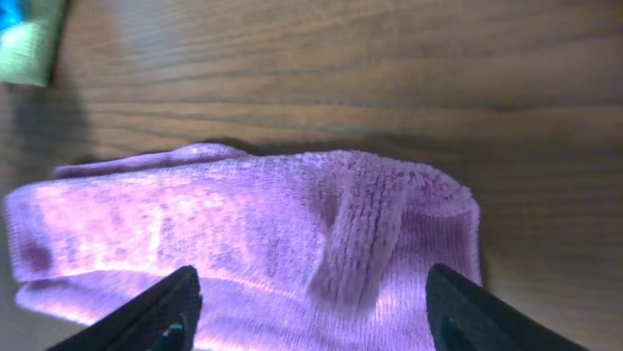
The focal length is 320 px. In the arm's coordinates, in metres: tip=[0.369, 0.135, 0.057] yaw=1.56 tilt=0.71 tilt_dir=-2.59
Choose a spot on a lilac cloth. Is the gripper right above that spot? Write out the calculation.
Lilac cloth: pixel (312, 233)
Where the gripper would land: (338, 277)
Gap right in the picture ~ -0.020 m
Gap up in the picture ~ 0.016 m
Picture right, in the arm's axes = (cos(yaw), sin(yaw)) = (cos(1.56), sin(1.56)) = (0.011, 1.000)
Picture up, in the arm's axes = (-sin(yaw), cos(yaw)) = (-1.000, 0.011)
Move = gap right * picture right + gap up * picture up = -0.020 * (0.011, 1.000) + 0.016 * (-1.000, 0.011) = (-0.016, -0.020) m
Goal = tip + move = (0.369, 0.135) + (-0.016, -0.020) = (0.353, 0.115) m
Distance to move = sqrt((-0.016)**2 + (-0.020)**2) = 0.026 m
Lined up (within 0.02 m)? 0.026 >= 0.02, so no
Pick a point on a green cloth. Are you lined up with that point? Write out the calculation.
Green cloth: pixel (29, 40)
Where the gripper would land: (338, 277)
Gap right in the picture ~ -0.292 m
Gap up in the picture ~ 0.178 m
Picture right, in the arm's axes = (cos(yaw), sin(yaw)) = (cos(1.56), sin(1.56)) = (0.011, 1.000)
Picture up, in the arm's axes = (-sin(yaw), cos(yaw)) = (-1.000, 0.011)
Move = gap right * picture right + gap up * picture up = -0.292 * (0.011, 1.000) + 0.178 * (-1.000, 0.011) = (-0.181, -0.290) m
Goal = tip + move = (0.369, 0.135) + (-0.181, -0.290) = (0.188, -0.155) m
Distance to move = sqrt((-0.181)**2 + (-0.290)**2) = 0.342 m
Lined up (within 0.02 m)? 0.342 >= 0.02, so no
